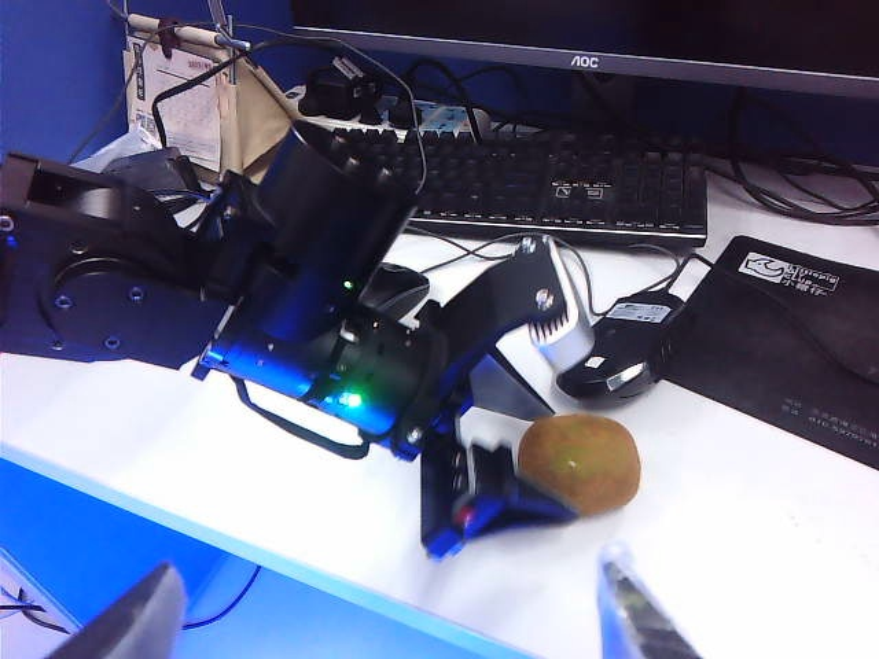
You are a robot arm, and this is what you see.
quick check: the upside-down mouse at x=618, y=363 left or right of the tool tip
Right, as far as I can tell.
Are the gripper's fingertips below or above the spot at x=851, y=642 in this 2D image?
In the 2D image, the gripper's fingertips are above the spot at x=851, y=642.
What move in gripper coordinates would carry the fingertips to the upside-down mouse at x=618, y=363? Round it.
In the end effector's own frame, reaching the upside-down mouse at x=618, y=363 takes a move of 12 centimeters right, 15 centimeters down and 28 centimeters forward.
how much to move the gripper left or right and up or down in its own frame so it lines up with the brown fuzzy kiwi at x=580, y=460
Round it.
The alignment correction needed for the brown fuzzy kiwi at x=580, y=460 in gripper coordinates is 8 centimeters right and 17 centimeters down.
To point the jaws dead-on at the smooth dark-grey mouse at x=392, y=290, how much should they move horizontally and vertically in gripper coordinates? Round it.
The gripper should go 4 centimeters left and 16 centimeters down.
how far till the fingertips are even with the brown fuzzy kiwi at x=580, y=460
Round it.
Approximately 20 centimeters.
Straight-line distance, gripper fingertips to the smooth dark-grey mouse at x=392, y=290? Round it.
About 41 centimeters straight-line.
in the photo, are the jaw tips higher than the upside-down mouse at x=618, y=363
No.
